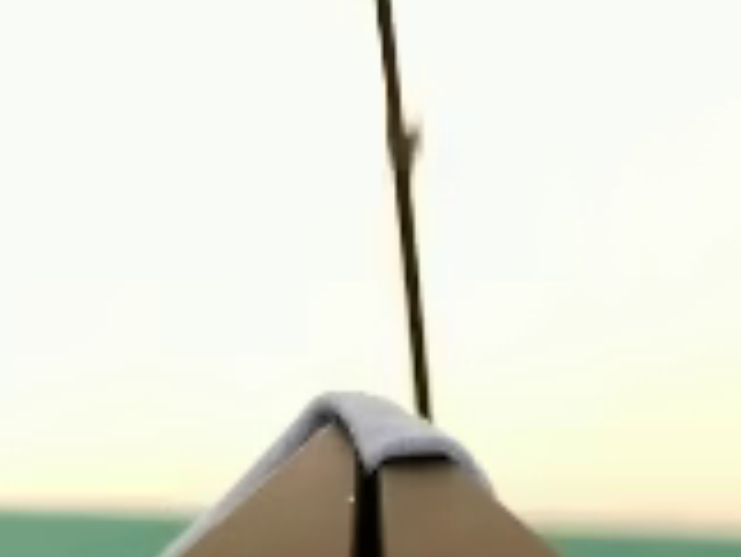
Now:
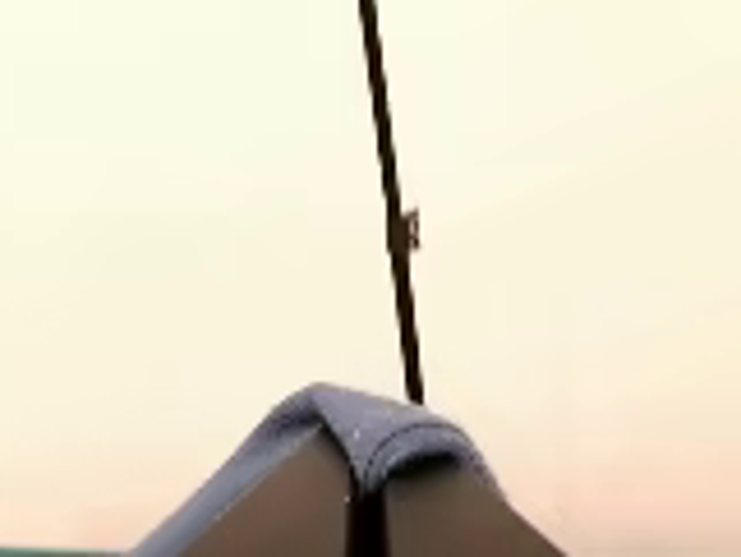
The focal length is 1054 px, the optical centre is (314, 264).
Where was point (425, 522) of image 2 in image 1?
on the gripper
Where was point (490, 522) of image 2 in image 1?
on the gripper
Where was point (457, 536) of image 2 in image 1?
on the gripper
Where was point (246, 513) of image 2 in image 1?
on the gripper
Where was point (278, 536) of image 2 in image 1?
on the gripper
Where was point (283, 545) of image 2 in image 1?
on the gripper
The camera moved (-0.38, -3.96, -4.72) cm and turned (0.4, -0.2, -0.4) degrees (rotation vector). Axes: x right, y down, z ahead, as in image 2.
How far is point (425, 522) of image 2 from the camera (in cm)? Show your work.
In image 1: it moves with the camera, so can't triangulate
Depth by eye ≈ 12.4 cm
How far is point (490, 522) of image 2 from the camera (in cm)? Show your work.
In image 1: it moves with the camera, so can't triangulate
Depth by eye ≈ 12.2 cm
